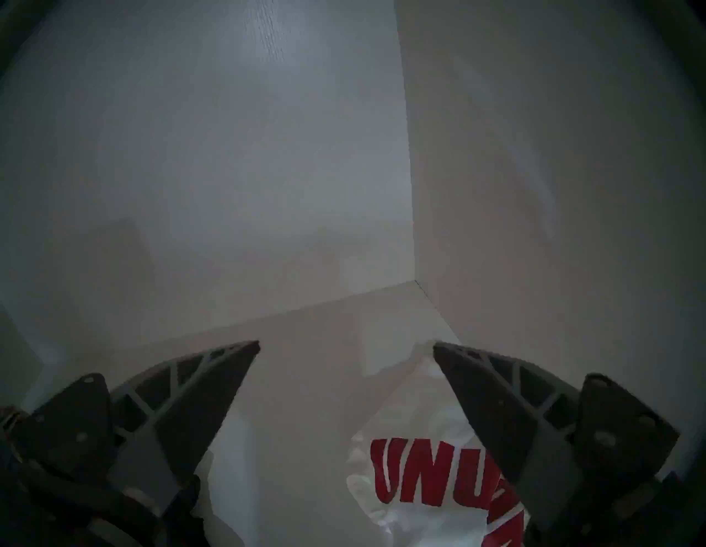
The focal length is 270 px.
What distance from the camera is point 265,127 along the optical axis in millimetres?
371

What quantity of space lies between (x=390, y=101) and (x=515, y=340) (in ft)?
1.20

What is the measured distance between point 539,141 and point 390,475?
306 mm

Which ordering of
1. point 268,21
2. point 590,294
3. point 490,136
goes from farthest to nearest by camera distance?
point 268,21
point 490,136
point 590,294

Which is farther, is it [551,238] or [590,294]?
[551,238]

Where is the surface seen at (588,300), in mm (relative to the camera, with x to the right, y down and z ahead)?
(181, 23, 177)

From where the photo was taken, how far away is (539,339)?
241 millimetres

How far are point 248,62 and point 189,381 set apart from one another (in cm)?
41.1

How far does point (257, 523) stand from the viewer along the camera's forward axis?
0.24 metres

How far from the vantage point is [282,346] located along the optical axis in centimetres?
46.6

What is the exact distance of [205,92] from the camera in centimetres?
33.1

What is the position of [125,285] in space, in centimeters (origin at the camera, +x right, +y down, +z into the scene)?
(-41.8, 3.0, 45.0)

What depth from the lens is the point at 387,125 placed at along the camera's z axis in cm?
39.7

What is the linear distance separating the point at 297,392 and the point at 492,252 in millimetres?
322

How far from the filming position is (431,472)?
206 millimetres

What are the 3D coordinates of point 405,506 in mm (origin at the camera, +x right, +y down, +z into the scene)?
(47, 194, 191)

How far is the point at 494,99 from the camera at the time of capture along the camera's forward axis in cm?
21.8

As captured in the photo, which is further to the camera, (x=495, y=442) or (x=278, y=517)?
(x=278, y=517)

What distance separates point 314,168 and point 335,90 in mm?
116

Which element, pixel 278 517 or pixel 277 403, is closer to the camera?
pixel 278 517

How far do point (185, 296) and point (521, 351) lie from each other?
543 millimetres

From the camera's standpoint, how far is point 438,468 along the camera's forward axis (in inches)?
8.16

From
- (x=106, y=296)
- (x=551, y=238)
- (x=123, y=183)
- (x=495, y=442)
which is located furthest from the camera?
(x=106, y=296)
